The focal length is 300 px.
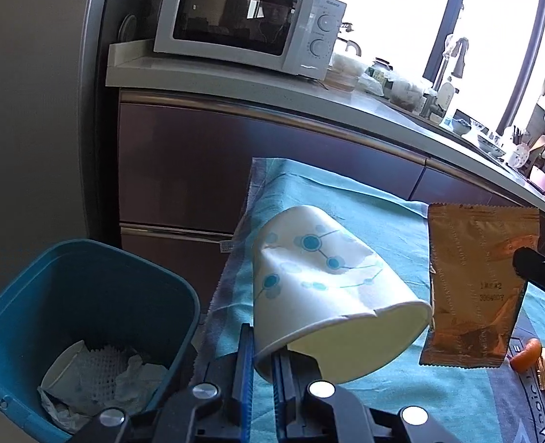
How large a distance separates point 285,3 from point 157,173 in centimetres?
51.0

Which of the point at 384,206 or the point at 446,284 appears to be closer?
the point at 446,284

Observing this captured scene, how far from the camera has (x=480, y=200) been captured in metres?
0.785

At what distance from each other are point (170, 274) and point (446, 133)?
132.5 cm

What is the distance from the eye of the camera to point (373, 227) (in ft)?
1.163

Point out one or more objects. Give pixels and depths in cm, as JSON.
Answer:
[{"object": "flat orange foil wrapper", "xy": [476, 281], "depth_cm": 15.7}, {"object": "blue plastic bin", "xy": [81, 330], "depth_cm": 31.2}]

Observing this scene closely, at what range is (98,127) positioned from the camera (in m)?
0.515

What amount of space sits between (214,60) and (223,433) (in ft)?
2.723

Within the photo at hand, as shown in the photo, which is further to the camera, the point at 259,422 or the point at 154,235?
the point at 154,235

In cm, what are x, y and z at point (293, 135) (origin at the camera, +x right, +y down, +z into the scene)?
(4.4, -17.9, 60.6)

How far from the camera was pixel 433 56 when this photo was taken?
3.704 feet

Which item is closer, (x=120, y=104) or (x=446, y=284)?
(x=446, y=284)

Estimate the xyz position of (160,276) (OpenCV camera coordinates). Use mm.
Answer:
(-110, 53, 279)

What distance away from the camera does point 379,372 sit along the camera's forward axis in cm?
18.6

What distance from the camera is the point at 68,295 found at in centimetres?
28.3

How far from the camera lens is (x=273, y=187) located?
0.369 meters

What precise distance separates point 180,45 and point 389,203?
1.969 feet

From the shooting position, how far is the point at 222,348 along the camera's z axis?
0.180m
